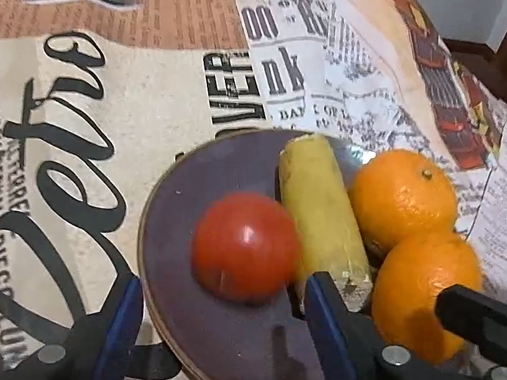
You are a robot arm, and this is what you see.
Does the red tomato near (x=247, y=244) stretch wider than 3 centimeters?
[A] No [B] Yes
B
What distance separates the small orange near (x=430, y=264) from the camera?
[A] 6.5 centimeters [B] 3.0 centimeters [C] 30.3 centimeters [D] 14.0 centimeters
D
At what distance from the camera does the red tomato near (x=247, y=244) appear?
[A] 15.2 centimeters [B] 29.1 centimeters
A
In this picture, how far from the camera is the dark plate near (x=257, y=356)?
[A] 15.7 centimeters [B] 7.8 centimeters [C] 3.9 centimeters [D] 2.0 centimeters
A
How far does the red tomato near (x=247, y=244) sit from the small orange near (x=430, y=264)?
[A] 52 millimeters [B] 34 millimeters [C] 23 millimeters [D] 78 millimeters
D
